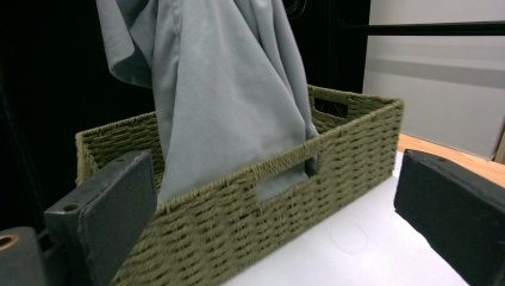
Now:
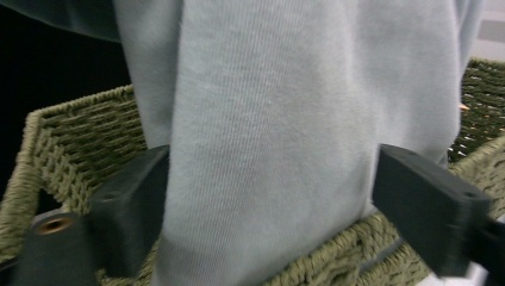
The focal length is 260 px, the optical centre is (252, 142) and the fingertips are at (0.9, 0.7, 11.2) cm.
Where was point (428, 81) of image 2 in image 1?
[275, 100]
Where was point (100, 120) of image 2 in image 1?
[119, 139]
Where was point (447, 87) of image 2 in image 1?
[286, 102]
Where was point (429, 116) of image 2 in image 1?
[284, 115]
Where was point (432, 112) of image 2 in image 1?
[284, 114]
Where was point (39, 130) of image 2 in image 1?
[83, 143]
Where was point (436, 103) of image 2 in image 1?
[284, 109]
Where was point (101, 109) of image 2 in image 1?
[120, 131]
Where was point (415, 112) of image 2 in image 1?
[275, 113]
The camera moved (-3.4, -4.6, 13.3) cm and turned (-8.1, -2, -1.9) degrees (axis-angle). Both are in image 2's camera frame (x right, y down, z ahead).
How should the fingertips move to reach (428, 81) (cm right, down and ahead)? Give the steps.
Match in image 1: (275, 100)
Lens distortion: small
Without the rotation = (275, 100) rotated by (8.1, 2, 1.9) degrees = (287, 62)
Parallax in x = 287 - 428 = -141 px
Pixels from centre = 287 - 252 = 35 px
Depth = (focal length * move right - pixels from centre * move ahead) / parallax = (260 * (-3.4) - 35 * 13.3) / (-141) = (-884 - 465.5) / (-141) = -1349.5 / (-141) = 9.6 cm
Right of the camera = (x - centre x) * depth / focal length = (428 - 252) * 9.6 / 260 = 6.5 cm
Down from the camera = (y - centre y) * depth / focal length = (81 - 142) * 9.6 / 260 = -2.3 cm
From the fingertips = (right, down, depth) - fingertips = (6.5, -2.3, 9.6) - (0.9, 0.7, 11.2) = (5.6, -3.0, -1.6) cm
Between the fingers? no
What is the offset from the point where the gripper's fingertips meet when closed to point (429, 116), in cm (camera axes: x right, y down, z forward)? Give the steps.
Match in image 1: (284, 115)
Lens distortion: small
Without the rotation = (284, 115) rotated by (8.1, 2, 1.9) degrees = (296, 78)
Parallax in x = 296 - 429 = -133 px
Pixels from centre = 296 - 252 = 44 px
Depth = (focal length * move right - pixels from centre * move ahead) / parallax = (260 * (-3.4) - 44 * 13.3) / (-133) = (-884 - 585.2) / (-133) = -1469.2 / (-133) = 11.0 cm
Right of the camera = (x - centre x) * depth / focal length = (429 - 252) * 11.0 / 260 = 7.5 cm
Down from the camera = (y - centre y) * depth / focal length = (116 - 142) * 11.0 / 260 = -1.1 cm
From the fingertips = (right, down, depth) - fingertips = (7.5, -1.1, 11.0) - (0.9, 0.7, 11.2) = (6.6, -1.8, -0.2) cm
Between the fingers? no
